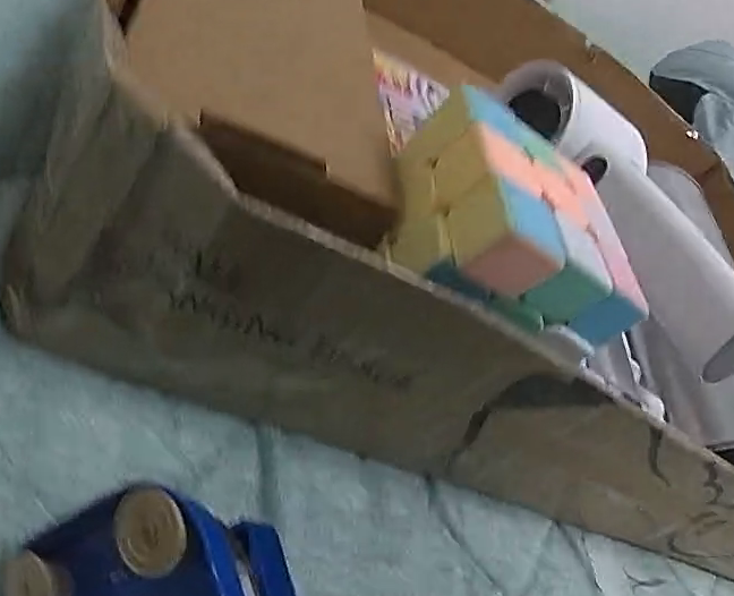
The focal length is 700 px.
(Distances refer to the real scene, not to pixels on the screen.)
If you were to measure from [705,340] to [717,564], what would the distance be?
4.23 inches

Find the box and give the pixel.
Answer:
[250,315]

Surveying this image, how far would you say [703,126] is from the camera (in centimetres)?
64.0

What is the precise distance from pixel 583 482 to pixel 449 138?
11.4 cm

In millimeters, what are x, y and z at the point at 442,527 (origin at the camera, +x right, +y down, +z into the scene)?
(23, 67, 198)

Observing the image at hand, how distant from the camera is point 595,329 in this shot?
18.7cm

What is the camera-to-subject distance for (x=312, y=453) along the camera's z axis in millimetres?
186

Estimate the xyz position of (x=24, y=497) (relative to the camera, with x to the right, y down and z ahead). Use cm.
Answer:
(-7.3, 4.0, 13.1)

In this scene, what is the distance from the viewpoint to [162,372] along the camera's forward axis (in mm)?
164

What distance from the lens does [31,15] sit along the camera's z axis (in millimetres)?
241

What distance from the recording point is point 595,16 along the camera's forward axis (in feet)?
3.23

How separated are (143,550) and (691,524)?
0.22 meters

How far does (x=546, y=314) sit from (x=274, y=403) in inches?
2.94

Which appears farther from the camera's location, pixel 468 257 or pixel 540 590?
pixel 540 590

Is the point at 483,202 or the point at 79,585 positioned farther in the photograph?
the point at 483,202

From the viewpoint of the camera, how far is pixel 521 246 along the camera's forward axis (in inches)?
6.41

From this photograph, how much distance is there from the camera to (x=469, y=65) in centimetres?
48.4
